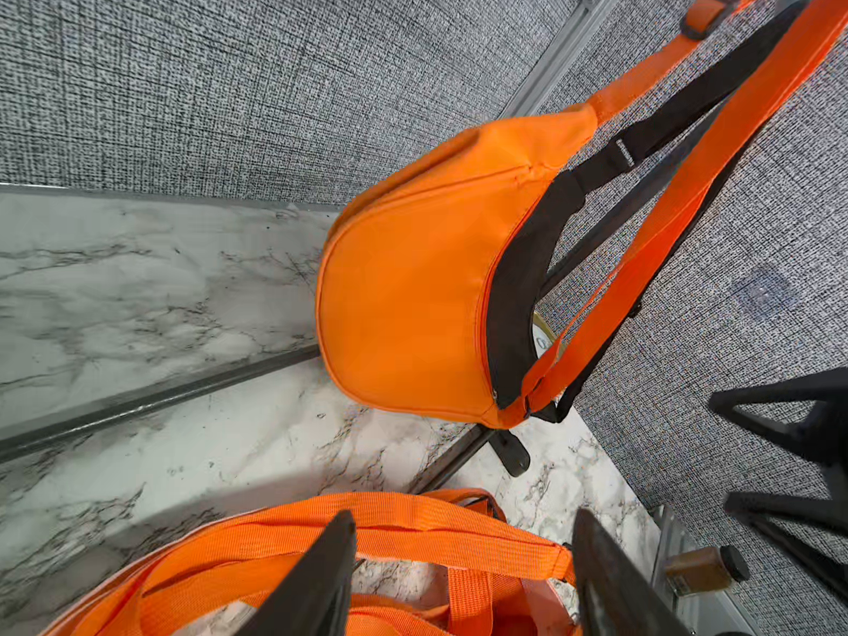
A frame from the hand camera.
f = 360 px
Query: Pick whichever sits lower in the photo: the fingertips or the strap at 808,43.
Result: the fingertips
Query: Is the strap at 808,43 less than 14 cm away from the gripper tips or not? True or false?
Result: false
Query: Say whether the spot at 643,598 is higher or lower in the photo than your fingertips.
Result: lower
